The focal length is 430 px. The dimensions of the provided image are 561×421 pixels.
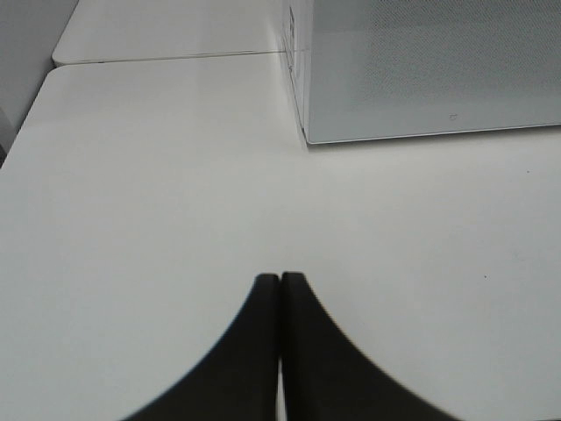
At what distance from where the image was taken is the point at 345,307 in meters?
0.385

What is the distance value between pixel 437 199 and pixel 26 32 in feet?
2.012

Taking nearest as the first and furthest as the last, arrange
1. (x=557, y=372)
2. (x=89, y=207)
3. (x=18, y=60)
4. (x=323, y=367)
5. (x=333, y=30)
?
1. (x=323, y=367)
2. (x=557, y=372)
3. (x=333, y=30)
4. (x=89, y=207)
5. (x=18, y=60)

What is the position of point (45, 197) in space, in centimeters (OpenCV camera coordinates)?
(-26.1, 0.7, 48.7)

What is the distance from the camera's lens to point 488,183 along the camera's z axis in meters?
0.481

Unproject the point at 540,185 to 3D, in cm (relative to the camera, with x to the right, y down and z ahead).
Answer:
(28.6, -0.7, 47.7)

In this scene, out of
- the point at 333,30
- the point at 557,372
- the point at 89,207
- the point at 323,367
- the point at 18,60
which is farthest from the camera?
the point at 18,60

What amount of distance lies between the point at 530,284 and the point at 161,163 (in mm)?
407

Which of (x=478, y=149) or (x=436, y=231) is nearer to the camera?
(x=436, y=231)

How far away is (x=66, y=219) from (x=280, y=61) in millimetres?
383

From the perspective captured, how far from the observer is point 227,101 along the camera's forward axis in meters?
0.603

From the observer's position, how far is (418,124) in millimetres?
504

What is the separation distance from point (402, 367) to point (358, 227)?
0.143m

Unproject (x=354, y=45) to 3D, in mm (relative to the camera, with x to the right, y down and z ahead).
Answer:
(73, -141, 418)

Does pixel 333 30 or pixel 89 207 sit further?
pixel 89 207

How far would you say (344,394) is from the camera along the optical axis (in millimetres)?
65

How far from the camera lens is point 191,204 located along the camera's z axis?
0.473 meters

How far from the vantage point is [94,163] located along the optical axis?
1.715 ft

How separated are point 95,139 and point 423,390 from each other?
46.2 cm

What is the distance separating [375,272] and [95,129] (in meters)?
0.399

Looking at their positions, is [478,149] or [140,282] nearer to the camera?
[140,282]

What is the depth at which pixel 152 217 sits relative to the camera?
1.519 ft

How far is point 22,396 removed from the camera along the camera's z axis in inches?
13.40
